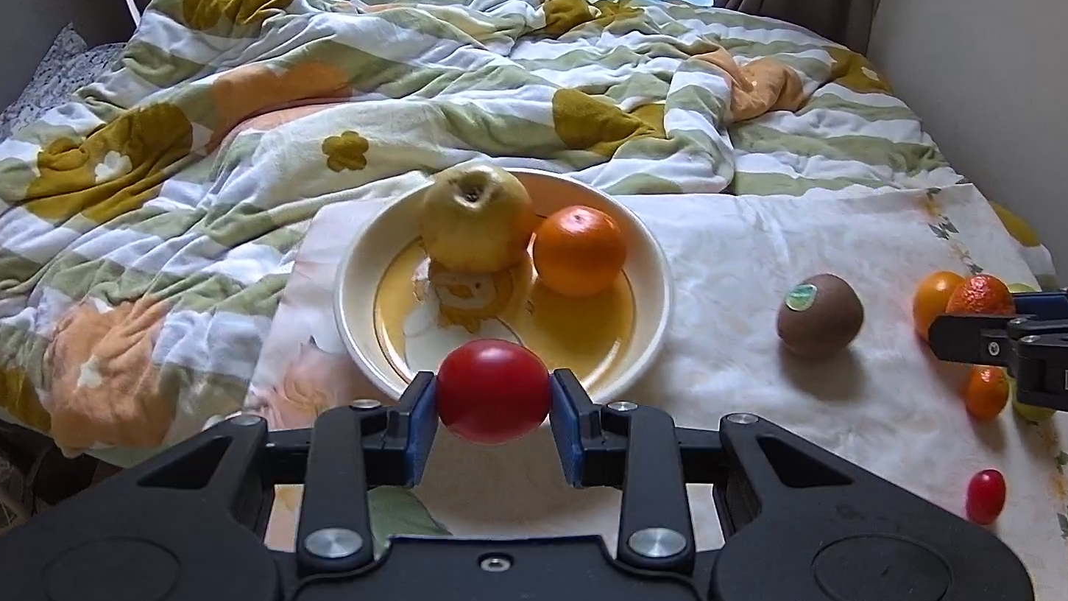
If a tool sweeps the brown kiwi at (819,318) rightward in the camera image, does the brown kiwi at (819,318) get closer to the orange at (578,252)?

No.

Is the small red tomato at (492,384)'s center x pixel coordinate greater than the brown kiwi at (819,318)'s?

No.

